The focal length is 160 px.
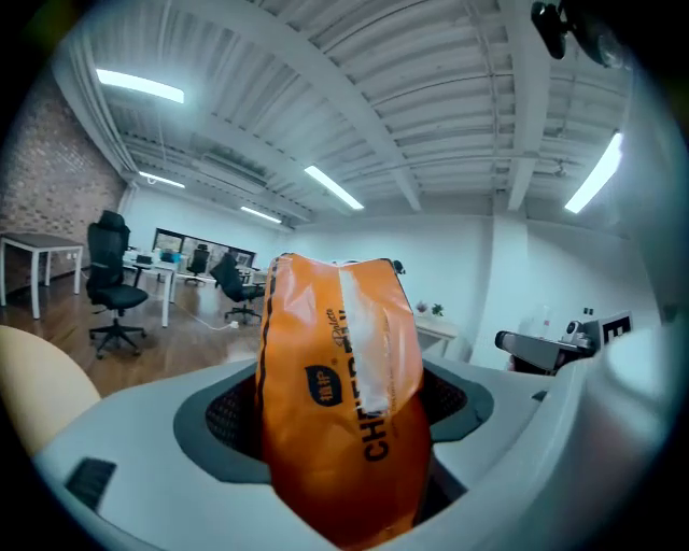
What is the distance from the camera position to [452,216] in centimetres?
247.6

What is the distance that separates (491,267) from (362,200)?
295.1cm

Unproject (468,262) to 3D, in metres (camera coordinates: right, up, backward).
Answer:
(2.027, 0.200, -2.276)

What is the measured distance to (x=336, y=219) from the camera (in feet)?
14.090

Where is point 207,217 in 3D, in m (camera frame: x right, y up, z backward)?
(-4.193, 1.736, -4.006)

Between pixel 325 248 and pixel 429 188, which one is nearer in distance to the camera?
pixel 429 188

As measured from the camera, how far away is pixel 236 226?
4.711m

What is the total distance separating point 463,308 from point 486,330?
50.2 centimetres

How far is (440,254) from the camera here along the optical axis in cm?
258.5

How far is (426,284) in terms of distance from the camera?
2683 millimetres

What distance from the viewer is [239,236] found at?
485.9cm

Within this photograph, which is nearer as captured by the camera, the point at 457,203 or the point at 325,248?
the point at 457,203

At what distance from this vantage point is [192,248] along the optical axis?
3920 mm

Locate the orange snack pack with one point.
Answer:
(342, 389)

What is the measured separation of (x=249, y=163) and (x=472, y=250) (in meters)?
4.467

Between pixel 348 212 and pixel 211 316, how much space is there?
11.679 ft

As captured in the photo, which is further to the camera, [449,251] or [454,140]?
[449,251]

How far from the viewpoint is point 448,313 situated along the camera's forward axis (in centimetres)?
239.1
